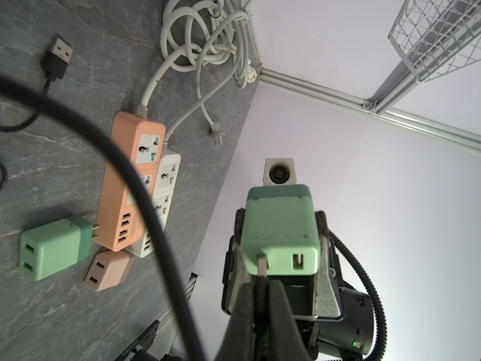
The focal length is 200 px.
Please check if the fingers are aligned to the green adapter seen at (280,231) within 10 millimeters.
a) Yes
b) No
b)
Tell me the sideways offset of the spare USB plug seen at (58,54) relative to the end effector.
a) left: 153 millimeters
b) right: 153 millimeters
a)
Given the gripper's current pointing direction, how far ahead of the fingertips is the green adapter seen at (280,231)?
10 millimeters
Work out whether, in its camera frame, the gripper shifts up or down to point straight at the spare USB plug seen at (58,54).
a) down
b) up
b)
How far must you still advance to be level with the spare USB plug seen at (58,54)?
a) 120 millimeters
b) 178 millimeters
a)
